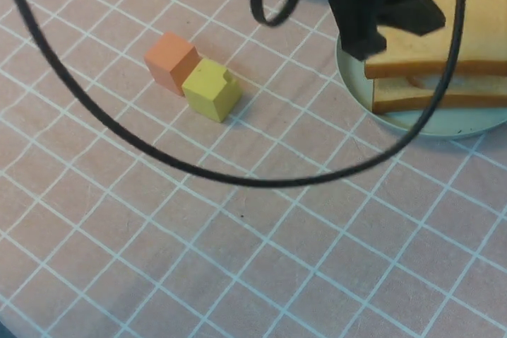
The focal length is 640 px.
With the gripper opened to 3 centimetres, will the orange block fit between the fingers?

nope

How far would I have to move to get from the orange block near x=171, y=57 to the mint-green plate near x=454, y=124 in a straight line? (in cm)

25.5 centimetres

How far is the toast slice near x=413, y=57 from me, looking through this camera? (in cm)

53.2 centimetres

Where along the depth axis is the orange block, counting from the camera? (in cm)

56.9 centimetres

